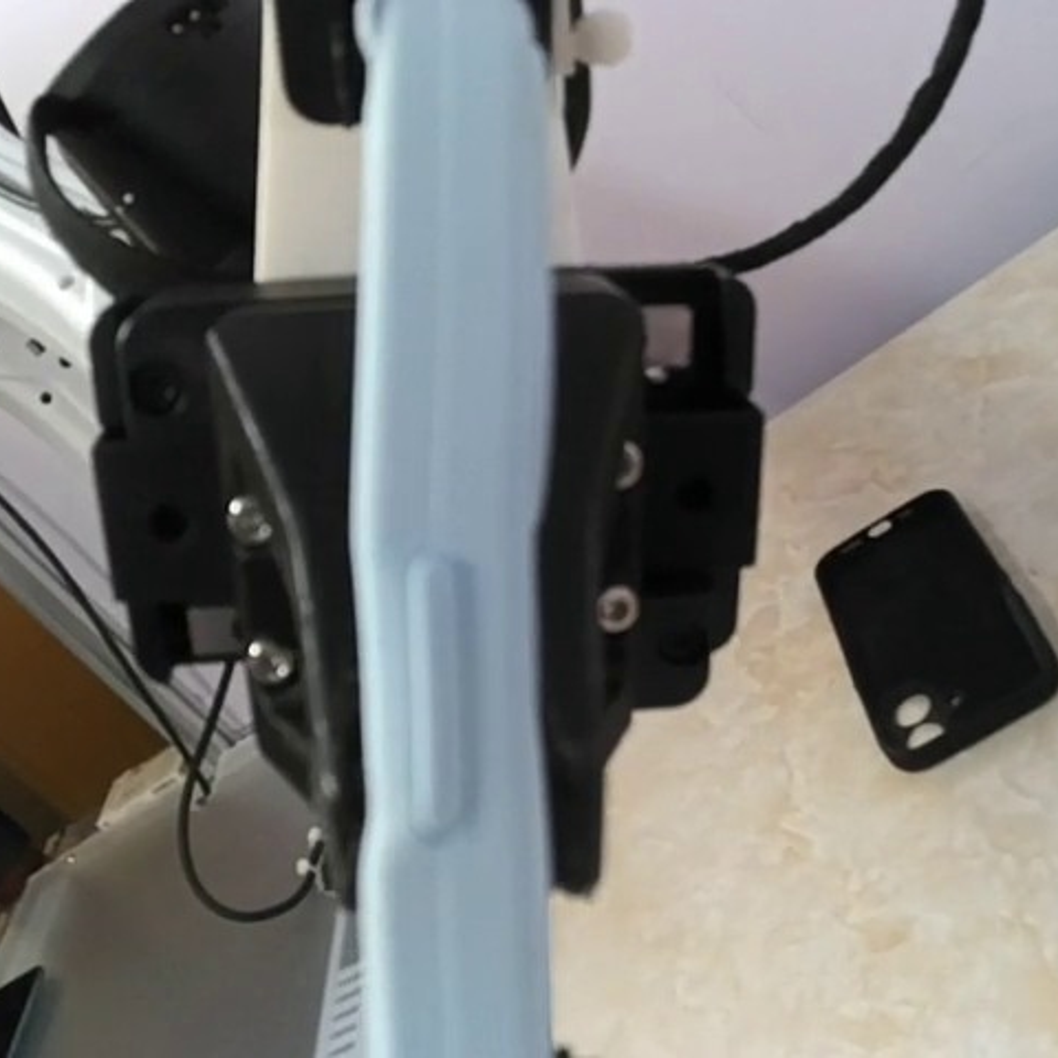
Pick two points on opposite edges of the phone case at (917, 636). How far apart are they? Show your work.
True size ≈ 7.7 cm
Edge pixels: (851, 675), (1011, 582)
Size in pixels = √((1011 − 851)² + (675 − 582)²) = 185 px
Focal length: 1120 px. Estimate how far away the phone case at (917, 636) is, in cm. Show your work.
Depth = focal length × true size ÷ size in pixels = 1120 × 7.7 ÷ 185 = 46.6 cm
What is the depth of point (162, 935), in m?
0.71
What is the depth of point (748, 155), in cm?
65.1
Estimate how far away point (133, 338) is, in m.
0.15
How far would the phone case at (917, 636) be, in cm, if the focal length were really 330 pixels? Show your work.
Depth = focal length × true size ÷ size in pixels = 330 × 7.7 ÷ 185 = 13.7 cm
